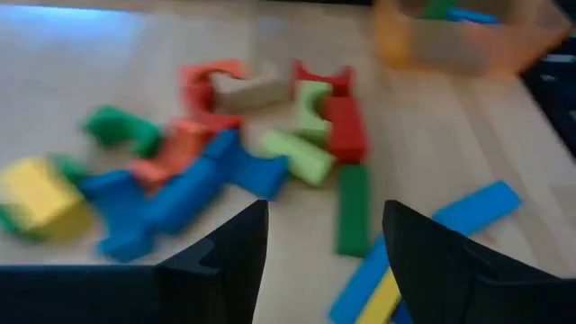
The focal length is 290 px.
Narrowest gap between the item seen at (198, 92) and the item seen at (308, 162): 2.3 centimetres
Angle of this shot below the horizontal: 57°
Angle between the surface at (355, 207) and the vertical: 89°
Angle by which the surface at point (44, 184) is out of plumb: 90°
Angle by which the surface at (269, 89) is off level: 86°
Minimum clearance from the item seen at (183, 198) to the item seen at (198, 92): 2.8 centimetres
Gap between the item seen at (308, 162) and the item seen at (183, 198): 3.8 centimetres
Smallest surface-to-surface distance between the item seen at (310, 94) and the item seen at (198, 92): 4.7 centimetres
